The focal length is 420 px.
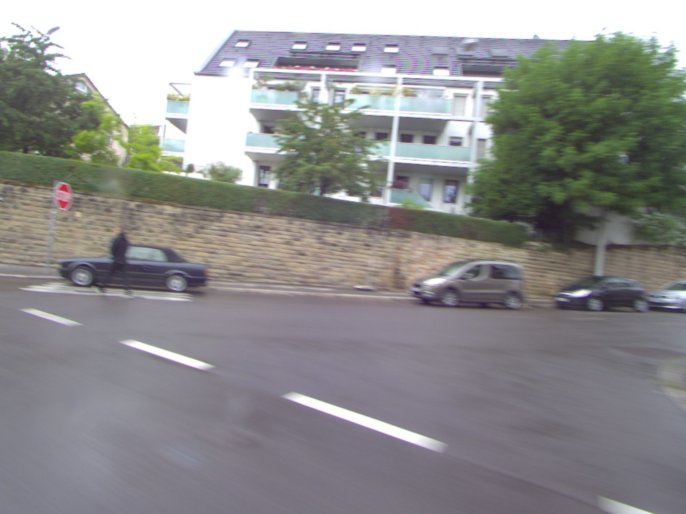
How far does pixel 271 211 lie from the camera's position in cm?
1878

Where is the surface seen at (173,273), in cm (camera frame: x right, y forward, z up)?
(-508, 1240, -47)

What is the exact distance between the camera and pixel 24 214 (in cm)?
1541

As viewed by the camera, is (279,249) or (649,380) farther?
(279,249)

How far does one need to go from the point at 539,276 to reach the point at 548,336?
42.1 feet

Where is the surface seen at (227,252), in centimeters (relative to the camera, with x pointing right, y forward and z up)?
(-492, 1775, 18)

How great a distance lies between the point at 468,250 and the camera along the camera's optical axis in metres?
21.4

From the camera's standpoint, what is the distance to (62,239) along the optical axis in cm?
1578

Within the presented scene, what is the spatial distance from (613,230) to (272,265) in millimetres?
20873

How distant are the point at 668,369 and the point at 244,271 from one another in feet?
46.5

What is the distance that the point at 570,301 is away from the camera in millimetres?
18092

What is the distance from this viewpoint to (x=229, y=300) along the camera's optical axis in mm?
12074

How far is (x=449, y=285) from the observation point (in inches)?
605

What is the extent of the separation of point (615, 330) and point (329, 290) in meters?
9.83

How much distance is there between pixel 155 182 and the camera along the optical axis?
678 inches

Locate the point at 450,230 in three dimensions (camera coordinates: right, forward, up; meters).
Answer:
(5.34, 21.49, 1.28)

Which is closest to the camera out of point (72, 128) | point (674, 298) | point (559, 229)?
point (72, 128)

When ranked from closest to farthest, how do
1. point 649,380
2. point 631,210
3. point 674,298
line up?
point 649,380 → point 674,298 → point 631,210

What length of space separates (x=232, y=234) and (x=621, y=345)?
13892 mm

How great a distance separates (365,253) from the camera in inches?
778

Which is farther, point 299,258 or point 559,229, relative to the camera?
point 559,229

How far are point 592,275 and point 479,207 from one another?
6.93 metres

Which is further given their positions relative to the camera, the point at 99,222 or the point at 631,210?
the point at 631,210
